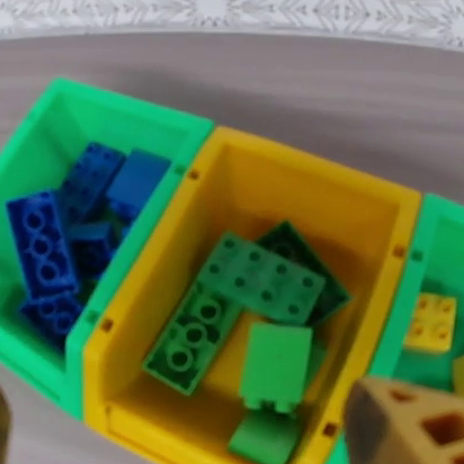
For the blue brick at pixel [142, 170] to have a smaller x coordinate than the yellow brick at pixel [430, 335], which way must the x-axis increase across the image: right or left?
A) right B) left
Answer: A) right
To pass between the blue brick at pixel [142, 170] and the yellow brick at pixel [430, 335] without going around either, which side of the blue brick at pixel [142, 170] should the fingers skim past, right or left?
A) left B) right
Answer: B) right
